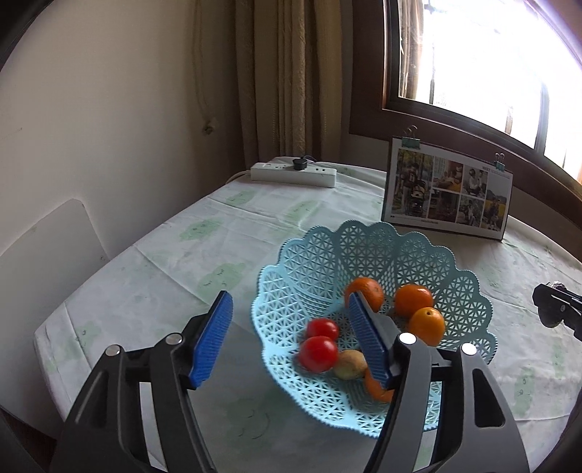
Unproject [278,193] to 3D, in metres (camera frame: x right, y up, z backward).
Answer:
(-0.021, 0.088, -0.430)

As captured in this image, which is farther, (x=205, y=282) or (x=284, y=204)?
(x=284, y=204)

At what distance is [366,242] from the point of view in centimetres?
24.5

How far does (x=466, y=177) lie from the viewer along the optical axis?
0.289 metres

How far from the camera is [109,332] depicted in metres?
0.172

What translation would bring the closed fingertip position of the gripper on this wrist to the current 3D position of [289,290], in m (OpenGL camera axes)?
(0.001, -0.013, -0.071)

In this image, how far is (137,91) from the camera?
1.316 ft

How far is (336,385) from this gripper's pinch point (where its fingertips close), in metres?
0.087

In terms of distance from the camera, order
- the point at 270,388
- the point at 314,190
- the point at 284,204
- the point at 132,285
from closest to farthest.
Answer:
1. the point at 270,388
2. the point at 132,285
3. the point at 284,204
4. the point at 314,190

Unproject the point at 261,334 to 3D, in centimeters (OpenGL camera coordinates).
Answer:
(-1.8, -6.5, -14.1)

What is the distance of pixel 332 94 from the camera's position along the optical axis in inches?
24.09

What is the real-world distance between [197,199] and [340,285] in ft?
2.160

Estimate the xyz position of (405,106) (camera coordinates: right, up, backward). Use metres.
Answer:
(0.452, 0.511, -0.668)

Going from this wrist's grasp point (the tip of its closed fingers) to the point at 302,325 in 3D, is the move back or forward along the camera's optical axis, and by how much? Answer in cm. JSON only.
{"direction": "forward", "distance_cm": 6.0}

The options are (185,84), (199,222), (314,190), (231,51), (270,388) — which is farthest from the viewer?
(231,51)

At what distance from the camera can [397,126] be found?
649 millimetres

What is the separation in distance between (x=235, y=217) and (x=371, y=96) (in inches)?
25.96

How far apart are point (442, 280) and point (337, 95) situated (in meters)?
0.670

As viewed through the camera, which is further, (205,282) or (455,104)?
(455,104)

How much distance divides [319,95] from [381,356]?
0.757 metres

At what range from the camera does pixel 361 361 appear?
0.471ft

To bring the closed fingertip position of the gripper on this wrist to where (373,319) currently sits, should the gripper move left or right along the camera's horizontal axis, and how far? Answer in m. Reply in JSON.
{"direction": "right", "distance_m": 0.036}

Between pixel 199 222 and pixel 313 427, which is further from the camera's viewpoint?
pixel 199 222

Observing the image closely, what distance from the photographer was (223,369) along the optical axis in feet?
0.530

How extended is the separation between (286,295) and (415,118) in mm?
753

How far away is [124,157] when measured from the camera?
1.496ft

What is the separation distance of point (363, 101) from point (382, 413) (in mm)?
847
